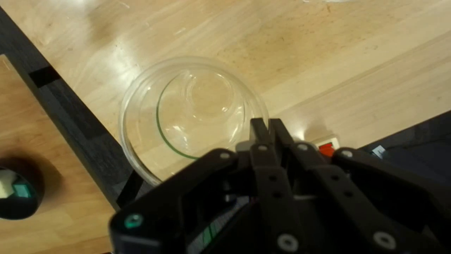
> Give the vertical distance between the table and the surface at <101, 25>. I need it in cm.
0.0
